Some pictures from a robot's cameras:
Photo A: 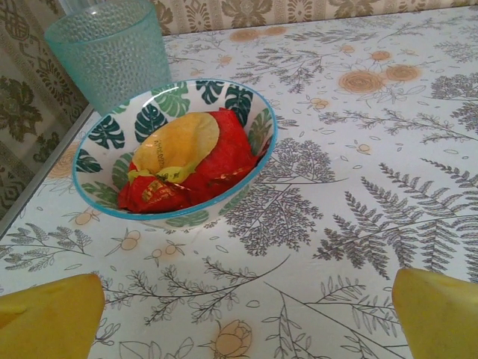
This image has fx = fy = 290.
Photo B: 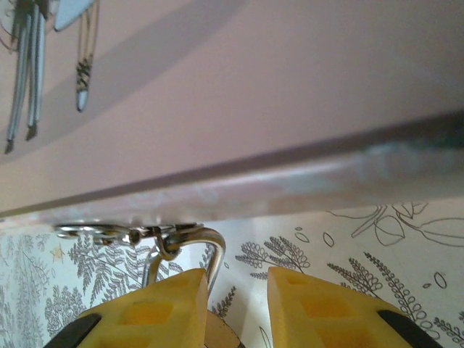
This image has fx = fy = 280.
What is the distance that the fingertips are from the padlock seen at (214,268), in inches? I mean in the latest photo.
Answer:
1.5 inches, roughly.
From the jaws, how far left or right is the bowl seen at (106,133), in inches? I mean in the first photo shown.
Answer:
Looks like 3.7 inches to the left.
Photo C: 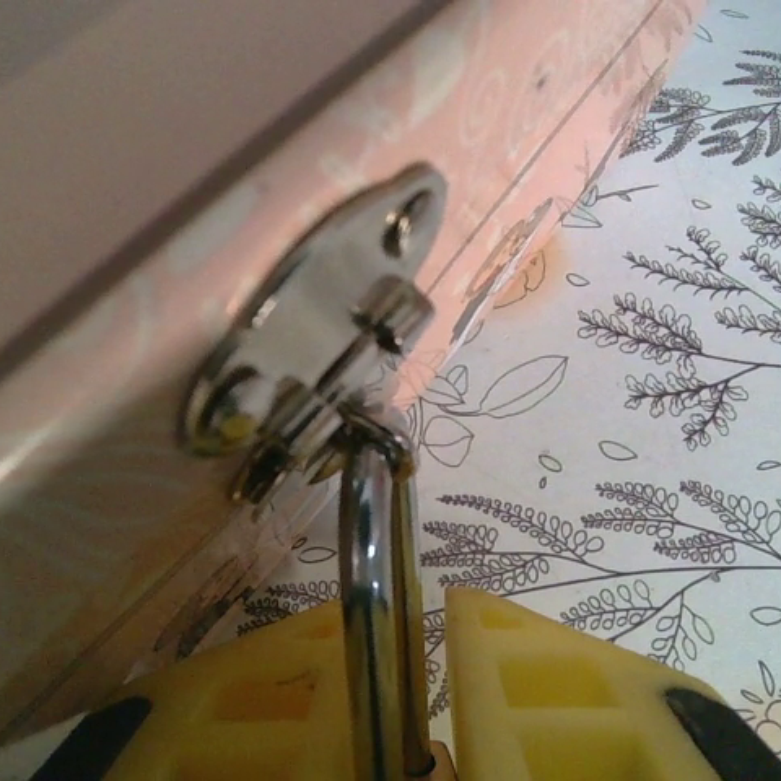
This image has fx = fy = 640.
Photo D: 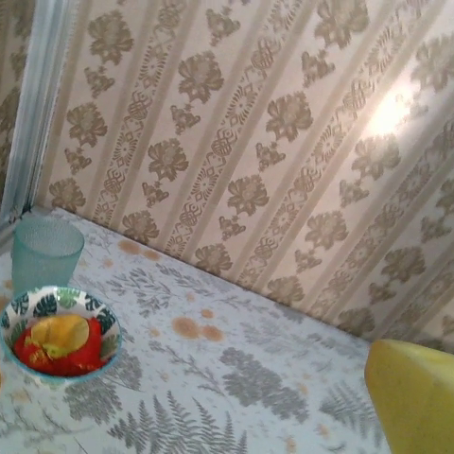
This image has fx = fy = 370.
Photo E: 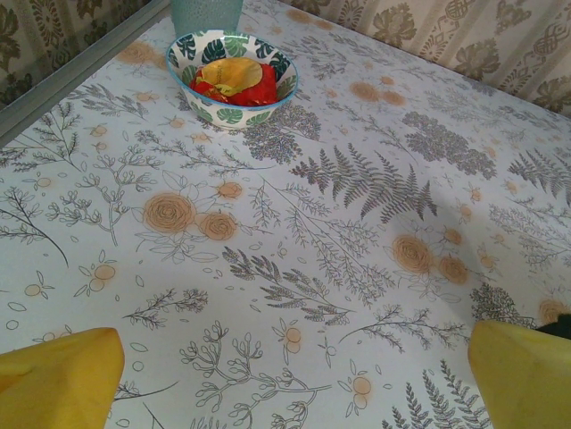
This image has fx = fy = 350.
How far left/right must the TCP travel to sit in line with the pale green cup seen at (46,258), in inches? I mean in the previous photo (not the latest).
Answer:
Should be 5.5 inches to the left.
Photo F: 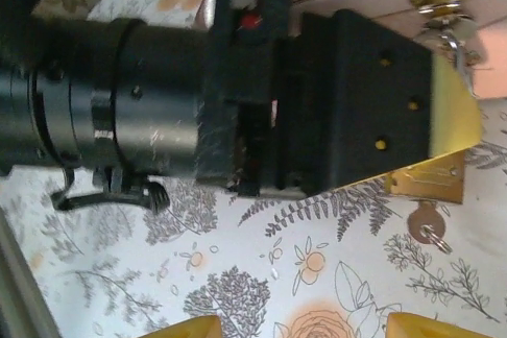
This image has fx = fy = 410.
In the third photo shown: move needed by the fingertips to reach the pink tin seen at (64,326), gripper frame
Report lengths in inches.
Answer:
The fingertips need to go 0.9 inches to the left, 2.3 inches up and 1.2 inches back.
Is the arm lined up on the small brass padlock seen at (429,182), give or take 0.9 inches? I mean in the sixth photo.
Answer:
No.
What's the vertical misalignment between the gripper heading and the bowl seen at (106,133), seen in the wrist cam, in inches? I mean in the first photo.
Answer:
Looks like 0.6 inches up.
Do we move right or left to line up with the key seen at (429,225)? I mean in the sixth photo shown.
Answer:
Should be right.
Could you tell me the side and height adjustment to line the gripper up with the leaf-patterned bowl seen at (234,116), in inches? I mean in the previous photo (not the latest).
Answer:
2.0 inches to the left and 0.6 inches up to line up with the leaf-patterned bowl seen at (234,116).
